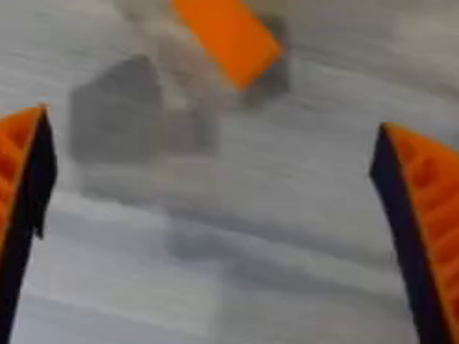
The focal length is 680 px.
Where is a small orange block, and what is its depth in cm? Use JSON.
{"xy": [237, 39], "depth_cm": 23.7}
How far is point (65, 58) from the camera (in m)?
0.31
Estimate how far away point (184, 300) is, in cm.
33.0
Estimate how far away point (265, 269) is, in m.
0.33
